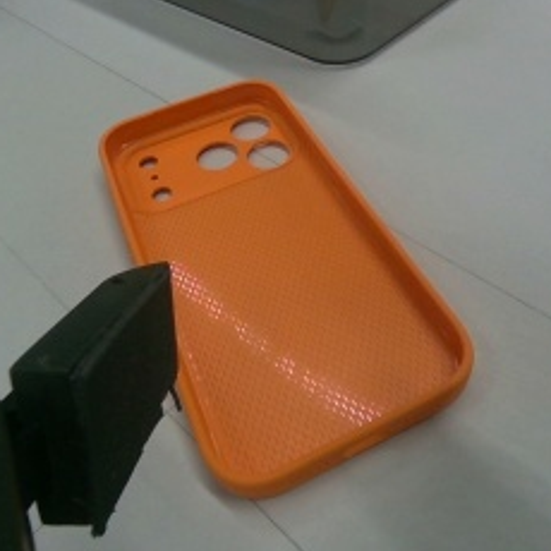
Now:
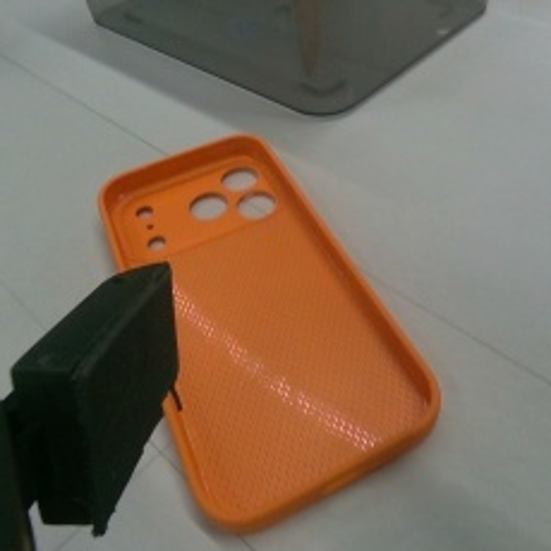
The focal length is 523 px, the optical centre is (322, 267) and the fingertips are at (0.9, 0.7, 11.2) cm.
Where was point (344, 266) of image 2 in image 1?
[365, 216]
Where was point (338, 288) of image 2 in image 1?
[359, 241]
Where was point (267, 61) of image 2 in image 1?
[279, 4]
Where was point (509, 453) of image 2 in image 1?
[548, 415]
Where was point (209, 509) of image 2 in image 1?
[220, 472]
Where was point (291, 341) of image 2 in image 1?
[307, 297]
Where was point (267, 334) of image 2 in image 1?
[281, 289]
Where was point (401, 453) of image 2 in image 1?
[430, 414]
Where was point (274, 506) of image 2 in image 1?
[290, 470]
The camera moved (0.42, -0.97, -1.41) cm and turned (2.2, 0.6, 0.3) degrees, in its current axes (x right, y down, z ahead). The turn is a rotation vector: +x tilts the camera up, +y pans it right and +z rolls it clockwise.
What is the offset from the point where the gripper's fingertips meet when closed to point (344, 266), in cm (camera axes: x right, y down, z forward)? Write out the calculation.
Same point in image 1: (365, 216)
Lens distortion: small
Without the rotation = (365, 216) rotated by (-2.2, -0.6, -0.3) degrees = (359, 236)
Disparity in y = 236 - 266 = -30 px
Pixels from centre = 236 - 267 = -31 px
Depth = (focal length * move down - pixels from centre * move ahead) / disparity = (523 * (-0.97) - (-31) * (-1.41)) / (-30) = (-507.31 - 43.71) / (-30) = -551.02 / (-30) = 18.4 cm
Right of the camera = (x - centre x) * depth / focal length = (344 - 322) * 18.4 / 523 = 0.8 cm
Down from the camera = (y - centre y) * depth / focal length = (266 - 267) * 18.4 / 523 = 0.0 cm
Offset = (right, down, depth) - fingertips = (0.8, 0.0, 18.4) - (0.9, 0.7, 11.2) = (-0.1, -0.7, 7.2) cm
Between the fingers? no
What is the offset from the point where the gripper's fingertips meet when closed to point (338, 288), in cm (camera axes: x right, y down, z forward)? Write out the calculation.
Same point in image 1: (359, 241)
Lens distortion: small
Without the rotation = (359, 241) rotated by (-2.2, -0.6, -0.3) degrees = (353, 261)
Disparity in y = 261 - 288 = -27 px
Pixels from centre = 261 - 267 = -6 px
Depth = (focal length * move down - pixels from centre * move ahead) / disparity = (523 * (-0.97) - (-6) * (-1.41)) / (-27) = (-507.31 - 8.46) / (-27) = -515.77 / (-27) = 19.1 cm
Right of the camera = (x - centre x) * depth / focal length = (338 - 322) * 19.1 / 523 = 0.6 cm
Down from the camera = (y - centre y) * depth / focal length = (288 - 267) * 19.1 / 523 = 0.8 cm
Offset = (right, down, depth) - fingertips = (0.6, 0.8, 19.1) - (0.9, 0.7, 11.2) = (-0.3, 0.1, 7.9) cm
Between the fingers? no
